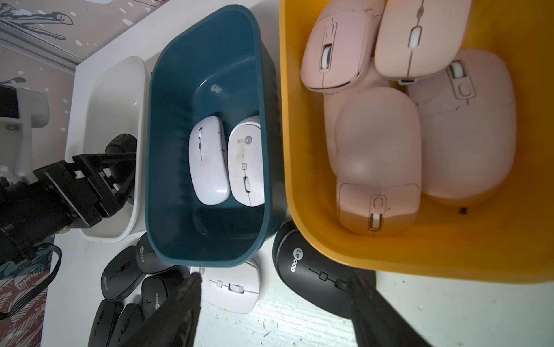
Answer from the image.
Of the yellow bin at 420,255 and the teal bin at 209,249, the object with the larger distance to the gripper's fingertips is the teal bin.
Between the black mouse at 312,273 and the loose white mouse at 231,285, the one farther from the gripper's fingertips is the loose white mouse.
